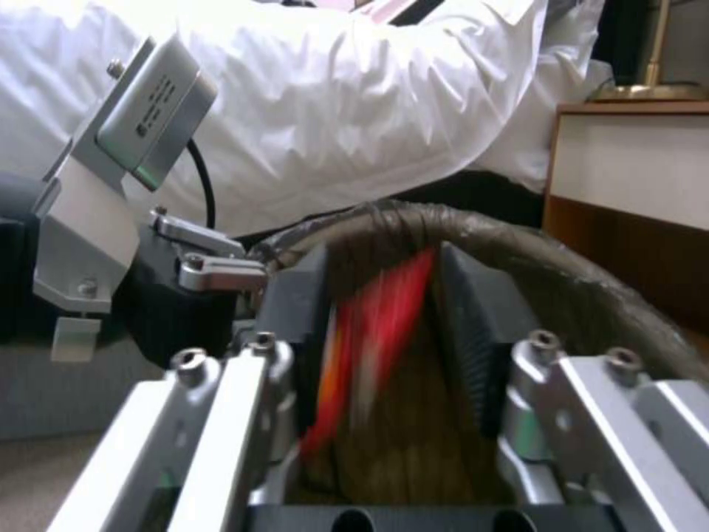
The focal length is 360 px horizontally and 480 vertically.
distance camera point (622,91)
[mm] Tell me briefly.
Point (622,91) appears at a camera distance of 791 mm.
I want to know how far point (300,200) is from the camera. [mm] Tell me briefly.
Along the camera's viewing axis, point (300,200) is 632 mm out.
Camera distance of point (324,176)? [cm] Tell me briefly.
The depth of point (324,176) is 62.9 cm.
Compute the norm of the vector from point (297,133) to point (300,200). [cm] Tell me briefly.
Between point (297,133) and point (300,200), the distance is 8.9 cm.
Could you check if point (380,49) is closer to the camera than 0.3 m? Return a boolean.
False
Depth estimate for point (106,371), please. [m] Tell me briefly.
The distance between the lens and point (106,371) is 0.623 m.
